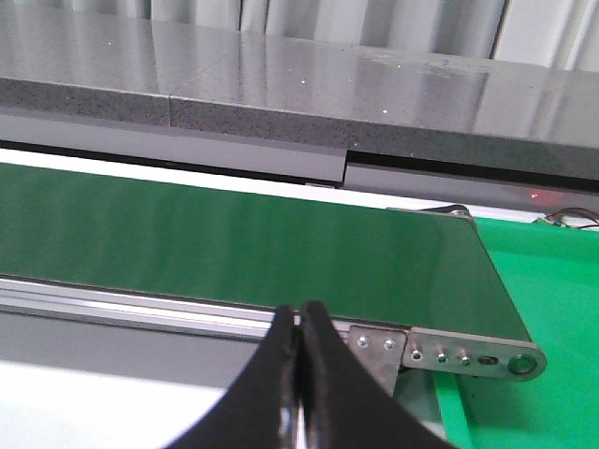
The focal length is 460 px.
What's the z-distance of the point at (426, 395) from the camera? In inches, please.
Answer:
12.6
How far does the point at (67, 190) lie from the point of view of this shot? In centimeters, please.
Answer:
38.5
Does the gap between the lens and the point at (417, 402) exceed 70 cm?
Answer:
No
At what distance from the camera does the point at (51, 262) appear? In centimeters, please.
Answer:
29.9
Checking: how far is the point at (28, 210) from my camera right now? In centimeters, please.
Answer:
35.2
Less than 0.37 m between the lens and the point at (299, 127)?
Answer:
No
